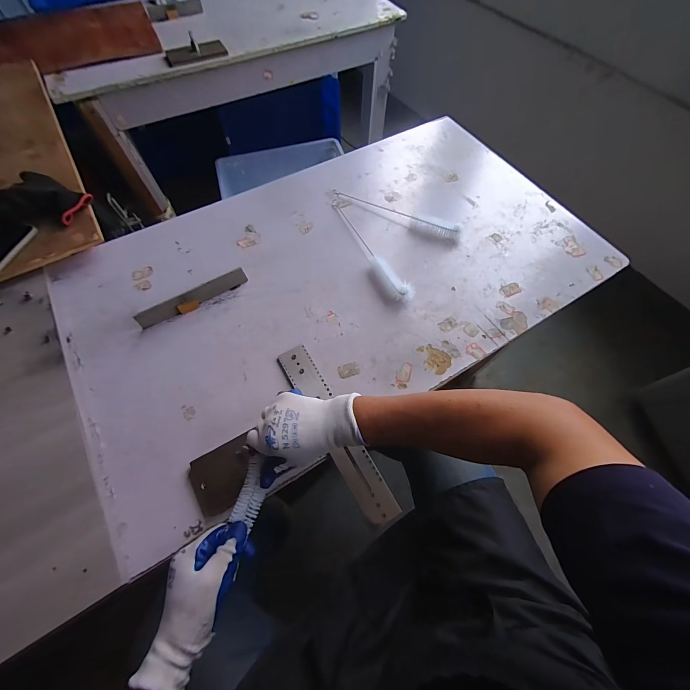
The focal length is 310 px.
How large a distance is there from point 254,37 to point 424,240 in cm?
105.8

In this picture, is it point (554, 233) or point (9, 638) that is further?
point (554, 233)

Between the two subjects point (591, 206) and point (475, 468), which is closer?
point (475, 468)

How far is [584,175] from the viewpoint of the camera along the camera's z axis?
4.435 ft

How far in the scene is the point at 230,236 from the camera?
655 millimetres

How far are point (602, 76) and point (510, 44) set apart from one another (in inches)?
16.92

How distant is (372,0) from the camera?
1189mm

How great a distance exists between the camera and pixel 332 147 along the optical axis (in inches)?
62.29

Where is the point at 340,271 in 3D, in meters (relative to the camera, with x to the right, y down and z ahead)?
(-0.009, -0.145, 0.619)

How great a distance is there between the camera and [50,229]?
587 millimetres

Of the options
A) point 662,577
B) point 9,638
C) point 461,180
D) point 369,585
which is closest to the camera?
point 662,577

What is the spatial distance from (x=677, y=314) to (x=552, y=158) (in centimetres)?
85.2

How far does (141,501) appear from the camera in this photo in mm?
436

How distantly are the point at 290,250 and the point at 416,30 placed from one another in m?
1.62

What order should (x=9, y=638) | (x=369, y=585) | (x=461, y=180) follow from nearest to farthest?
(x=9, y=638), (x=369, y=585), (x=461, y=180)

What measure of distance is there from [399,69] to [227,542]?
2.10 metres

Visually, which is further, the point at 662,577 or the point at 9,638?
the point at 9,638

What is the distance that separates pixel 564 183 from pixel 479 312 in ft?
4.31

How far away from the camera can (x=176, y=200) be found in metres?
1.30

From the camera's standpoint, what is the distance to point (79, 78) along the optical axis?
2.998 feet

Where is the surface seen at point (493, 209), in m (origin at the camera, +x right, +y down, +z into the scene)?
(0.333, -0.303, 0.697)

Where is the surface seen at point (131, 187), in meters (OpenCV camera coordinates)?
(-0.772, -0.569, 1.122)

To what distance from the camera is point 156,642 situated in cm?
31.2
